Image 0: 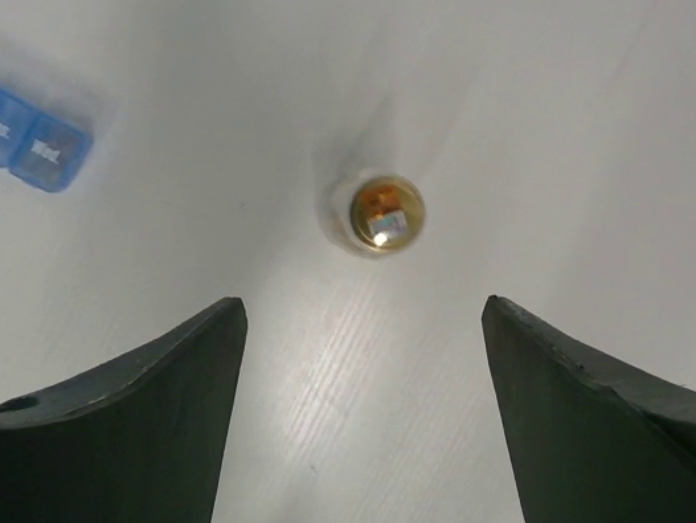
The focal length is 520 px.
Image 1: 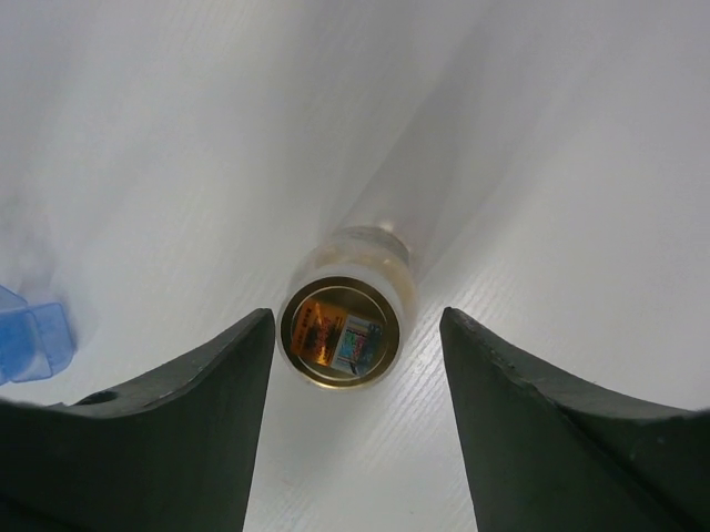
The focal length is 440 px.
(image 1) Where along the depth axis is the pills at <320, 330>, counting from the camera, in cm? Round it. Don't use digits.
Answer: thirteen centimetres
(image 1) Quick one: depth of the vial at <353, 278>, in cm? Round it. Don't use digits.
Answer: thirteen centimetres
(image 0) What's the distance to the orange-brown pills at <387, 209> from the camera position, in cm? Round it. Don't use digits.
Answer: twenty-five centimetres
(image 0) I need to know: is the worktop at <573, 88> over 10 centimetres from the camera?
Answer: yes
